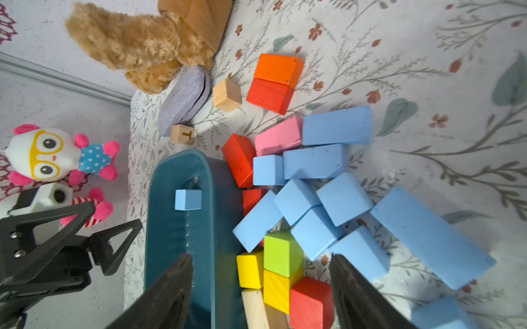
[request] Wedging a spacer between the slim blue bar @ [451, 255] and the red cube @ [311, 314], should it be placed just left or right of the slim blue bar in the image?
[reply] left
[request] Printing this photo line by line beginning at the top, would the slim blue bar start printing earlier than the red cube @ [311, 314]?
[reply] yes
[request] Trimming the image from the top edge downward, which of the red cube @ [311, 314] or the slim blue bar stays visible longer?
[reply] the red cube
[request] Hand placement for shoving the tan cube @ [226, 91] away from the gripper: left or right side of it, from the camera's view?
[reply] right
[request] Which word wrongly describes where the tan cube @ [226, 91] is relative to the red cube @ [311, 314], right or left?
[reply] right
